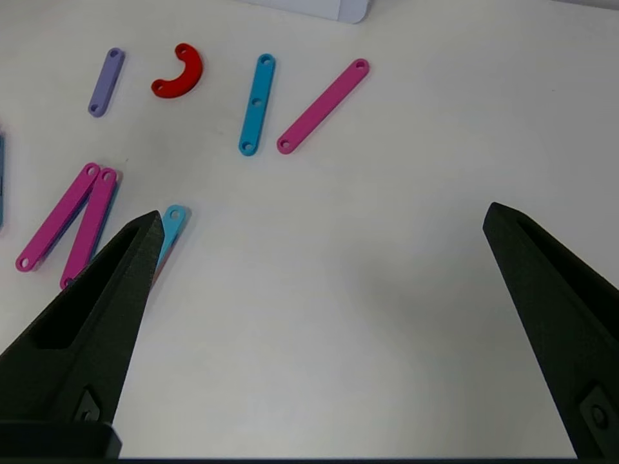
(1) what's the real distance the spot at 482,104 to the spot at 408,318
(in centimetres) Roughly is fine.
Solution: approx 22 centimetres
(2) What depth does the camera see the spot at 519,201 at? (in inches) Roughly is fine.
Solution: The spot at 519,201 sits about 15 inches away.
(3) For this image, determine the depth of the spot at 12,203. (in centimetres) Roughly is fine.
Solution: It's roughly 44 centimetres from the lens.
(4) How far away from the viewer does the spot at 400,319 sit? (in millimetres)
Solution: Estimated at 353 millimetres.
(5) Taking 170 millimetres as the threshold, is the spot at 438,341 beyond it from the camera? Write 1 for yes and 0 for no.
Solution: 1
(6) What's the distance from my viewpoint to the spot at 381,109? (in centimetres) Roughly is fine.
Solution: 42 centimetres from the camera.
